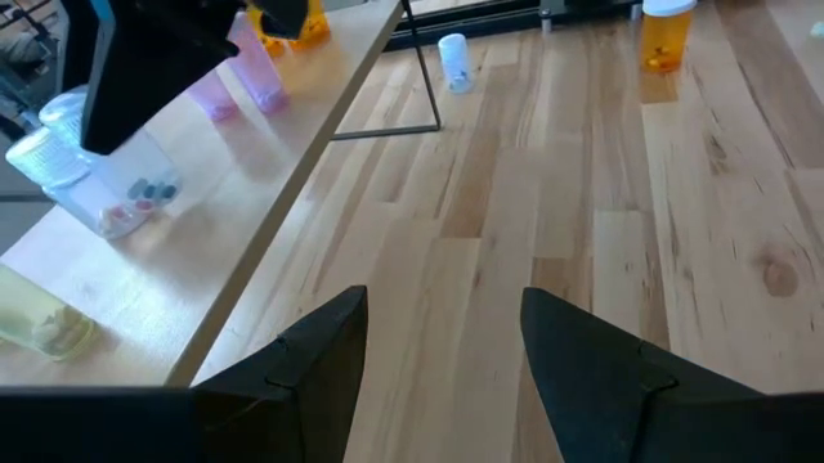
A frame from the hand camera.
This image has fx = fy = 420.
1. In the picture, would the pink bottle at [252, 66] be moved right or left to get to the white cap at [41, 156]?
left
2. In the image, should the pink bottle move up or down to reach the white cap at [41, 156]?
down
